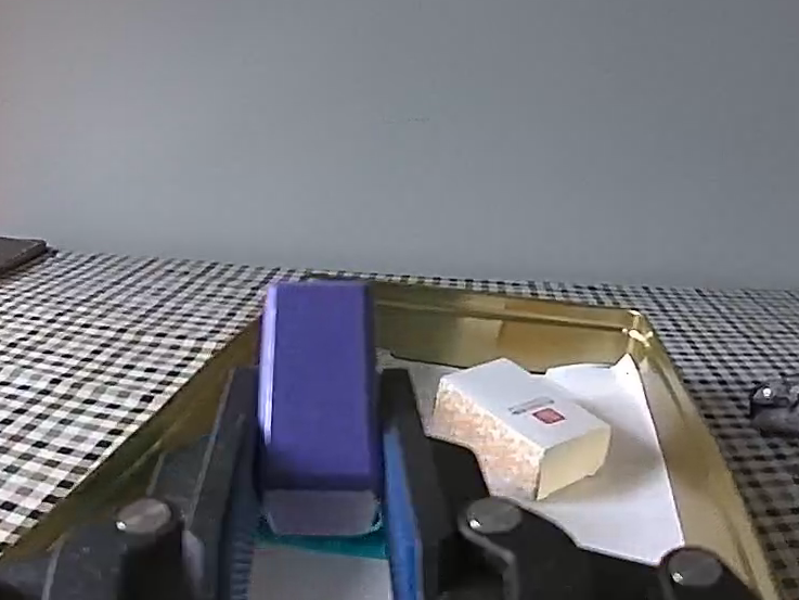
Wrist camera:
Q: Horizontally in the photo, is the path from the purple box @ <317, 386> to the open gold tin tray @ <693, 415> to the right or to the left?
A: right
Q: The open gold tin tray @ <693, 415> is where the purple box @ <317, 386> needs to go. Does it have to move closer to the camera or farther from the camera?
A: farther
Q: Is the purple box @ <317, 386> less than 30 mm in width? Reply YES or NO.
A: YES
